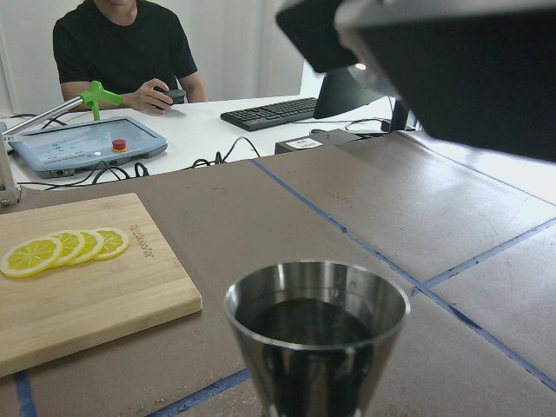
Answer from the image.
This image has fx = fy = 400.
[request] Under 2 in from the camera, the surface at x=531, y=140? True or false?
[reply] false
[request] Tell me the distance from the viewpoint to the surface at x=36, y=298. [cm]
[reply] about 37.4 cm
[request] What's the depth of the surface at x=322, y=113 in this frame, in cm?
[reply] about 89.9 cm
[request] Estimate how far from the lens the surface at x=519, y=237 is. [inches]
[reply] about 23.4 in
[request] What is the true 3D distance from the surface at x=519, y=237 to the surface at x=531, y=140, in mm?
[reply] about 590 mm
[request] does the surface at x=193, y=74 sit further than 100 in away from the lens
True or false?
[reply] false
